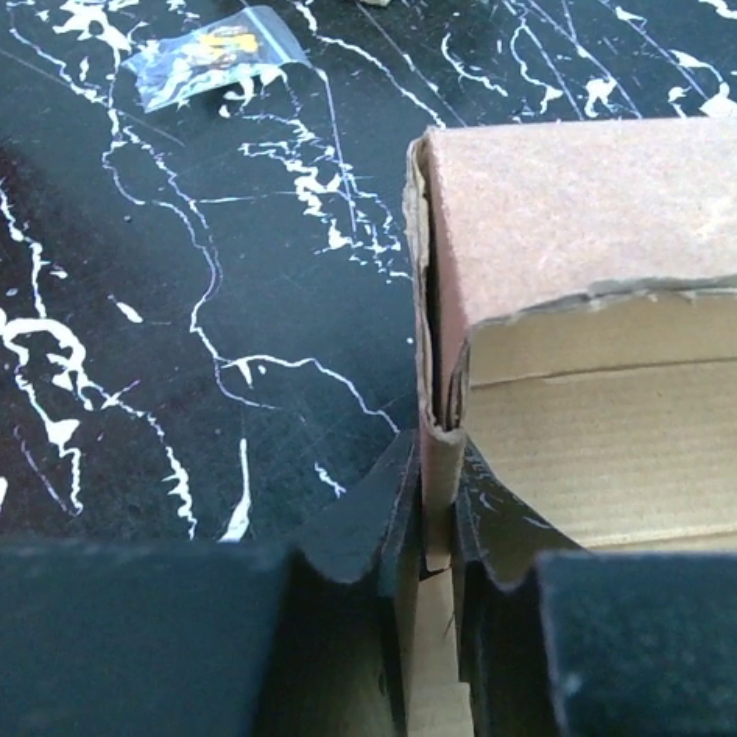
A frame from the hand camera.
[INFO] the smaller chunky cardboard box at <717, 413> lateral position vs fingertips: Right by 7.9 centimeters.
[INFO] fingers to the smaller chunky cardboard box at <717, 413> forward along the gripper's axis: 1.9 centimeters.
